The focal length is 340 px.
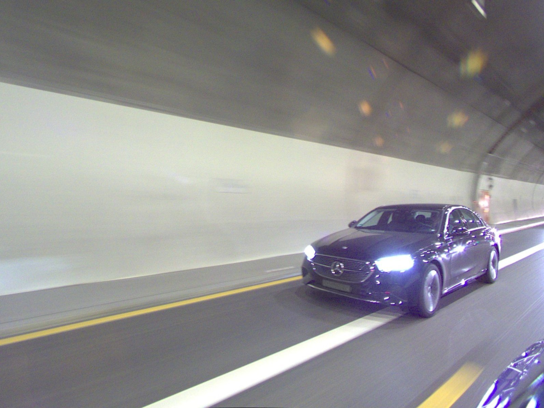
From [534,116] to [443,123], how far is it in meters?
9.15

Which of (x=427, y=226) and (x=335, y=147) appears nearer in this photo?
(x=427, y=226)

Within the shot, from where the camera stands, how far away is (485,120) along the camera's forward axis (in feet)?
53.8

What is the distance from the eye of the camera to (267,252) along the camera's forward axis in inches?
323

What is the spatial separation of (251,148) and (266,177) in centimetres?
87

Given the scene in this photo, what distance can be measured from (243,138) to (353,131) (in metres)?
4.29

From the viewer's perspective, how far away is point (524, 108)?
17.6 m

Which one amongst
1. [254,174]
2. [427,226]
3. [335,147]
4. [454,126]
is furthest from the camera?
[454,126]

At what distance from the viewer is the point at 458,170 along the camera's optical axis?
17851 millimetres

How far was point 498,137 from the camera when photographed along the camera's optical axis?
62.5 feet

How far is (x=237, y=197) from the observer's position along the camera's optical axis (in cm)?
786

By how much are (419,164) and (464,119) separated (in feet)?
9.15

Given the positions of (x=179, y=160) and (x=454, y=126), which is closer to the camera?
(x=179, y=160)

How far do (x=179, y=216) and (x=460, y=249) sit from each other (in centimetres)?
499

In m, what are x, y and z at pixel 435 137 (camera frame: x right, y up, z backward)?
(6.73, 2.65, -14.56)

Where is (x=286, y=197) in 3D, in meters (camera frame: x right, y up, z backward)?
(0.37, 0.17, -9.11)

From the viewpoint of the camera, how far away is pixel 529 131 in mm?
21188

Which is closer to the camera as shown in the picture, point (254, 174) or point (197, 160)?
point (197, 160)

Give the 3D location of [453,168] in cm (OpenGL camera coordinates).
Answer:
(886, 169, -1729)

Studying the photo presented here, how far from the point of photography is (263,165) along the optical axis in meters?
8.45

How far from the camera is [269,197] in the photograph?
28.4 feet

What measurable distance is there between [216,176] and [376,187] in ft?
23.2

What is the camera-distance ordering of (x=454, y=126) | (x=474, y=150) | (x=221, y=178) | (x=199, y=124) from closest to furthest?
(x=199, y=124) → (x=221, y=178) → (x=454, y=126) → (x=474, y=150)
